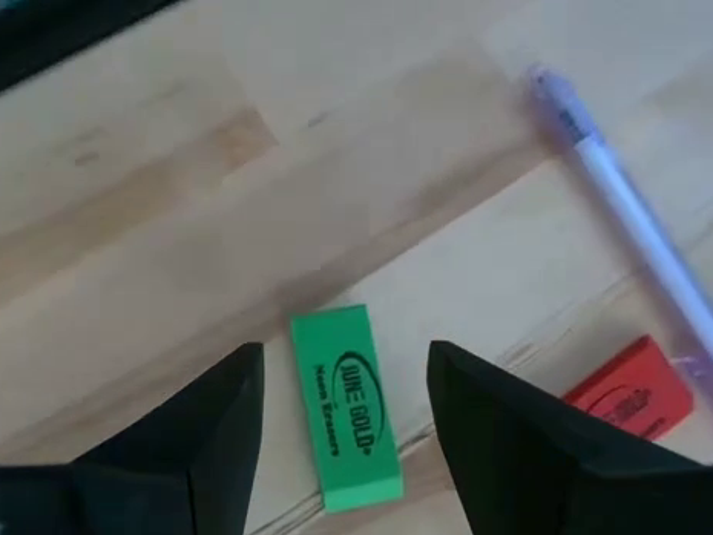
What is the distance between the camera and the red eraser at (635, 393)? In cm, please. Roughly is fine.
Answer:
approximately 13 cm
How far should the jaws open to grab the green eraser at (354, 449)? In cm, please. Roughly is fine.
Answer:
approximately 2 cm
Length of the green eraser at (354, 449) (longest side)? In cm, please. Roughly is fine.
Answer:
approximately 5 cm
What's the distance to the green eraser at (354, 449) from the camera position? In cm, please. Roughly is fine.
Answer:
approximately 12 cm
